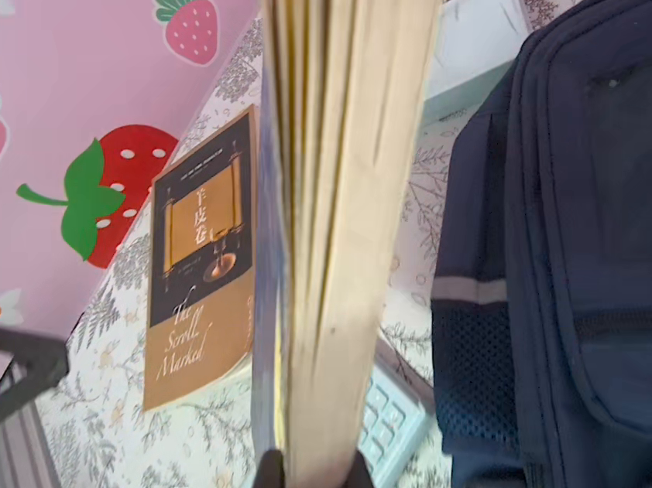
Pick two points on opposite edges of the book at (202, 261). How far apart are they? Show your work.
Real size ≈ 20.9 cm
Edge pixels: (197, 391), (207, 138)
Size in pixels = √((207 - 197)² + (391 - 138)²) = 253 px
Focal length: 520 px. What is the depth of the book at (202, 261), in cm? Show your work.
Distance = focal length × real size / size in pixels = 520 × 20.9 / 253 = 43.0 cm
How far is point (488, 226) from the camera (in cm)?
26.3
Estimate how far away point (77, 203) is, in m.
0.57
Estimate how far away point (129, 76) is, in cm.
55.1
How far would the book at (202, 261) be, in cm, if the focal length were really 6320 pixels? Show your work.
Distance = focal length × real size / size in pixels = 6320 × 20.9 / 253 = 522.1 cm
